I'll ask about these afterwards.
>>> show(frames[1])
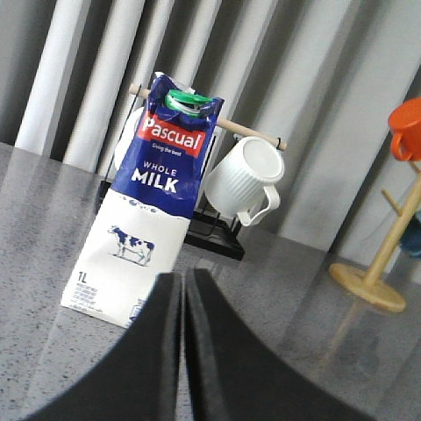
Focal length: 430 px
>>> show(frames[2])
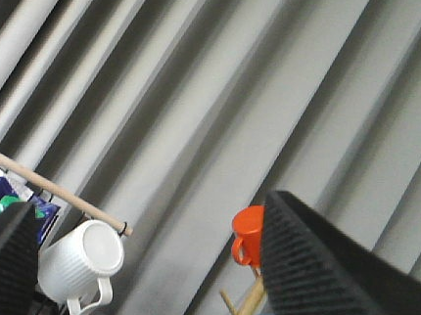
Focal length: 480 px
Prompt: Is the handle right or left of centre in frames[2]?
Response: left

